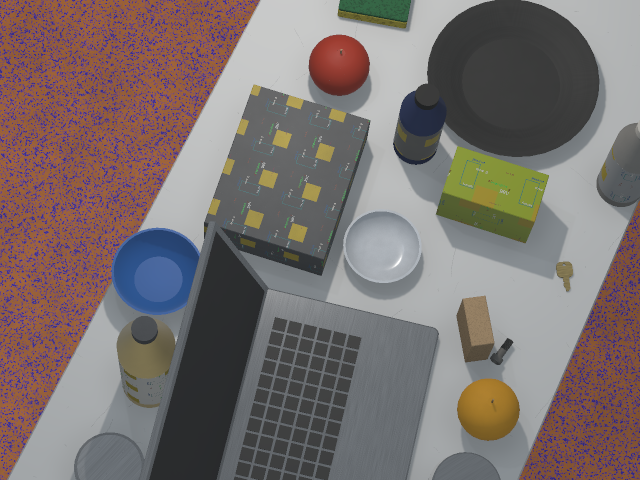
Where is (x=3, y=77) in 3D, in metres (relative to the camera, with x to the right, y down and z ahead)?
(-0.530, -0.272, 3.345)

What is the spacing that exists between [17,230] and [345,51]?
2.961 feet

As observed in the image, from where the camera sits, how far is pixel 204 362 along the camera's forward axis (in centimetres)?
233.8

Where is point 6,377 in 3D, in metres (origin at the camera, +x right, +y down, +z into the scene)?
(-0.498, 0.218, 3.168)

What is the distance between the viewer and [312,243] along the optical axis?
247.5cm

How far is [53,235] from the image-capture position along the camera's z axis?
128.09 inches

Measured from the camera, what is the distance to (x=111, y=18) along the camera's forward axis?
133.57 inches

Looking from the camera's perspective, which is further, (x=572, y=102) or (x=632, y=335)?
(x=632, y=335)

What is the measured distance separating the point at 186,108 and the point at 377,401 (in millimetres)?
1019

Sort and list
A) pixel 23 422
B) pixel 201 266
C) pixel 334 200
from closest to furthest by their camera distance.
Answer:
pixel 201 266 < pixel 334 200 < pixel 23 422

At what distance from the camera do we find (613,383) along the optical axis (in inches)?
126.60

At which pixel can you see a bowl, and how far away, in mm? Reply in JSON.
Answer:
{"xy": [382, 246], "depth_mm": 2540}

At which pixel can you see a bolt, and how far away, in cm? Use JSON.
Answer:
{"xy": [501, 352], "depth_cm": 249.1}

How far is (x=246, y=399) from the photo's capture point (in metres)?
2.454

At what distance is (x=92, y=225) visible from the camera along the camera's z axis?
10.705 ft

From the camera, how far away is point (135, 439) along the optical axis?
2.442 meters

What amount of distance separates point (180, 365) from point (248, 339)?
20.0 cm

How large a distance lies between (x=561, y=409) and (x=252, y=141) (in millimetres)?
916

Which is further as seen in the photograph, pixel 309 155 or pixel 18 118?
pixel 18 118
